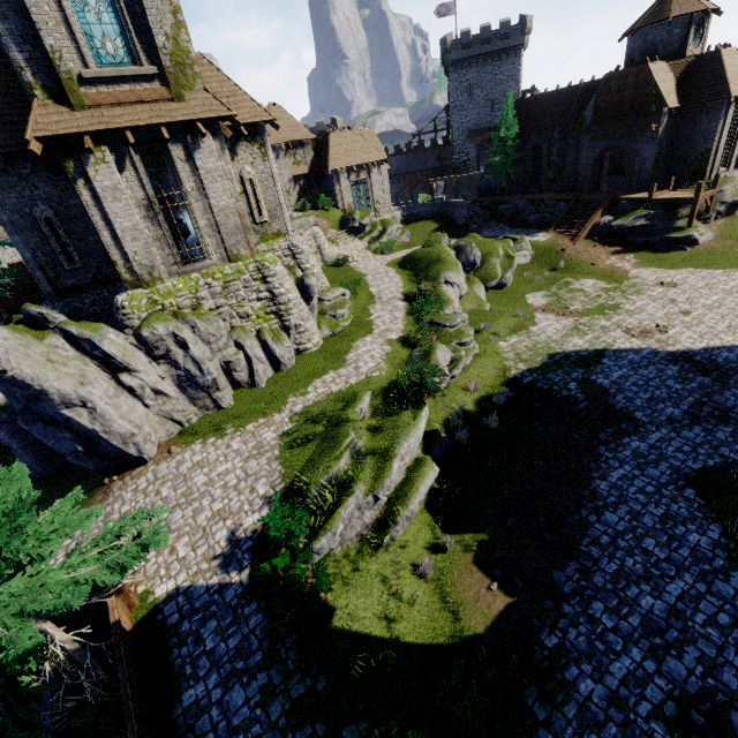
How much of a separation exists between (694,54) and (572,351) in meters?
29.7

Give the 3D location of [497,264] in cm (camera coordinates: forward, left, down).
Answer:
(2838, -989, -802)

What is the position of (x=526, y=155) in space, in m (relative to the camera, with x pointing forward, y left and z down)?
(41.50, -17.70, -24.06)

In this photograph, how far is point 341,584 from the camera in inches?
394

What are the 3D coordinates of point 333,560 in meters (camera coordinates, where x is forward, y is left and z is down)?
(10.48, 1.00, 5.45)

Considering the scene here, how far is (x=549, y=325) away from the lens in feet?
73.1

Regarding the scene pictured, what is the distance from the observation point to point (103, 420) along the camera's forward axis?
43.9 ft

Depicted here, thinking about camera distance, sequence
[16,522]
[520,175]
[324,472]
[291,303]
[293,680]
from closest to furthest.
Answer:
[16,522] → [293,680] → [324,472] → [291,303] → [520,175]

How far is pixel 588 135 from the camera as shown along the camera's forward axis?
32.6 m

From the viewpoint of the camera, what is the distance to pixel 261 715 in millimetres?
8336

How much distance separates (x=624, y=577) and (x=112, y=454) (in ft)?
57.1

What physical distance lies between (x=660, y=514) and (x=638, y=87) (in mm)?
34570

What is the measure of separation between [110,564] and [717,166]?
46383 millimetres

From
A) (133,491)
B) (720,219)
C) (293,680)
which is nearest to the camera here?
(293,680)

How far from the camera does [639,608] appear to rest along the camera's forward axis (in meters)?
9.40

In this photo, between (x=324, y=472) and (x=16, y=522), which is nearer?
(x=16, y=522)

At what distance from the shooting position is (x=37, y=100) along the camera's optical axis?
1250 cm

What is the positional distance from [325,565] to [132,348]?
1157 centimetres

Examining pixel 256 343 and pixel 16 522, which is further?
pixel 256 343

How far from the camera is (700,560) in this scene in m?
10.1

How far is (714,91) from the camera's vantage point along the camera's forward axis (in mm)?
27906

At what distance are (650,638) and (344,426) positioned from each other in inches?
391

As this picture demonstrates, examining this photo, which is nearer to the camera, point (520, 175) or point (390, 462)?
point (390, 462)
